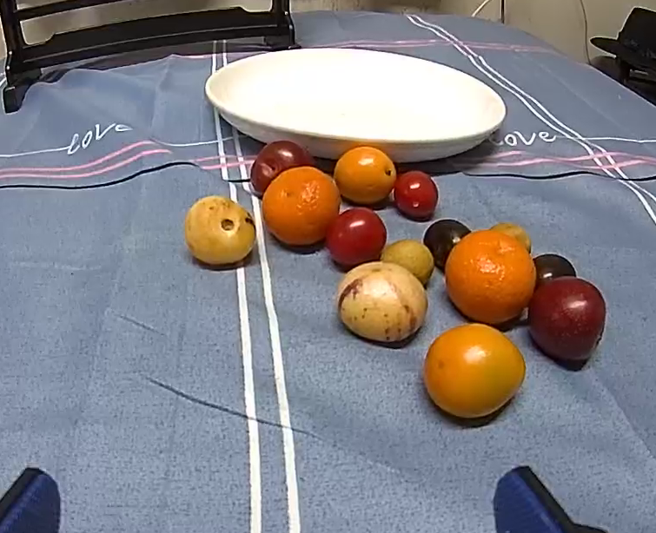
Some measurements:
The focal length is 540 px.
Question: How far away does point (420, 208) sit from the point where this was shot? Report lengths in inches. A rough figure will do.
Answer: Roughly 13 inches.

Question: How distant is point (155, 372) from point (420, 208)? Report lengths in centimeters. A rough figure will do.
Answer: roughly 19 centimeters

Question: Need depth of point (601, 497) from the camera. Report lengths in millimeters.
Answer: 175 millimeters or so.

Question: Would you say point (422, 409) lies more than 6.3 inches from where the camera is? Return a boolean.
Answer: True

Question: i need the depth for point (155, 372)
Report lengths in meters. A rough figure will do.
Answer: It's about 0.22 meters away.

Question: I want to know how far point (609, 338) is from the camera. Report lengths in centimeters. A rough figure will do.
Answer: I'd estimate 25 centimeters.

